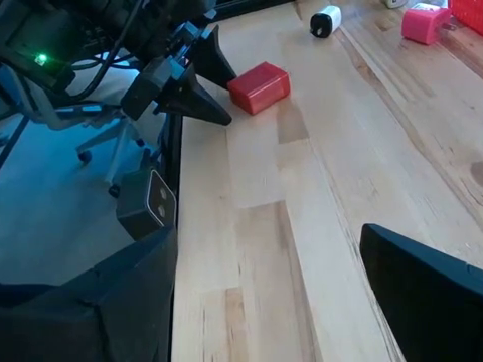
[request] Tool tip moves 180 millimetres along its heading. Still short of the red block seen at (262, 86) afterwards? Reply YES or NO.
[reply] YES
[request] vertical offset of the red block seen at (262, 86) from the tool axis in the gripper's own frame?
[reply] up: 27 millimetres
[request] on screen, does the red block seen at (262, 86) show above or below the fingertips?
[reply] above
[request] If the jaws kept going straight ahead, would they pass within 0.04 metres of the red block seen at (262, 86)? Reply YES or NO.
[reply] YES
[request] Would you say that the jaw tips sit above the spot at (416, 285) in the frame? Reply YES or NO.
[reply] YES
